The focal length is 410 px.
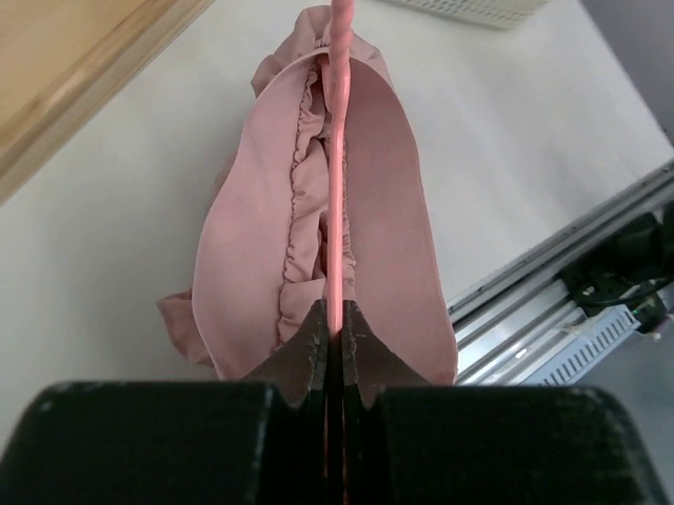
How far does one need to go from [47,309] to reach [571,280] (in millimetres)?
561

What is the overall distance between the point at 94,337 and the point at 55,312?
3.8 cm

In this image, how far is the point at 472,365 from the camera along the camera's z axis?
0.453m

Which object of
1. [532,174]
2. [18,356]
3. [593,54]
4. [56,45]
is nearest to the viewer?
[18,356]

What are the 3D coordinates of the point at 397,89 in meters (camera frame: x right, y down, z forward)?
(0.077, -0.200, 0.512)

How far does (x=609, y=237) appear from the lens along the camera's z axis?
552 millimetres

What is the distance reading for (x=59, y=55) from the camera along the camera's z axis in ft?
1.336

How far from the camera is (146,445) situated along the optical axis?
3.4 centimetres

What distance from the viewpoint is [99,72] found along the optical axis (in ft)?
1.240

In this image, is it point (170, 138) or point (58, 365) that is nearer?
point (58, 365)

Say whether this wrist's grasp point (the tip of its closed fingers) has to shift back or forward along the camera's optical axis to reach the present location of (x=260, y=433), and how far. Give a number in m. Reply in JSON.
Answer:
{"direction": "back", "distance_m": 0.113}

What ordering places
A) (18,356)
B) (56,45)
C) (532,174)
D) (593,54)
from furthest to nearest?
(593,54) > (532,174) > (56,45) > (18,356)

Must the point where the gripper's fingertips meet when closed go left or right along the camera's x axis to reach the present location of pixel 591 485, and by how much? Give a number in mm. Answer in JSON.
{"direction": "right", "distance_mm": 21}

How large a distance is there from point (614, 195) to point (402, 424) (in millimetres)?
672

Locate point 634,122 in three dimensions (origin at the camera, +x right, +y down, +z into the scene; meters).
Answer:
(0.452, -0.196, 0.622)

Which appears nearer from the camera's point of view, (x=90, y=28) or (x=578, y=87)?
(x=90, y=28)

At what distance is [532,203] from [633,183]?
192mm

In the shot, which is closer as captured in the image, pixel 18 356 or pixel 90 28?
pixel 18 356

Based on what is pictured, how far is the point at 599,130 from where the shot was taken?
23.48 inches

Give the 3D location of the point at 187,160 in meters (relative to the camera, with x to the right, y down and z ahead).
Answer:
(-0.148, -0.093, 0.421)

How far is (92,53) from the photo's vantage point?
37.3 centimetres

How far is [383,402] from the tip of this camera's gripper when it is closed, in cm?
11.4

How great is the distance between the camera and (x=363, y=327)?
113 millimetres

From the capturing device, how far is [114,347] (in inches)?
14.28

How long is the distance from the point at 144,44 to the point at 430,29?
1.160ft

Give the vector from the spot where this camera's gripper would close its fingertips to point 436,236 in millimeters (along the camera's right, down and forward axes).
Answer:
(118, -37, 330)

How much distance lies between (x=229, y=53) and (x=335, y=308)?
1.393 feet
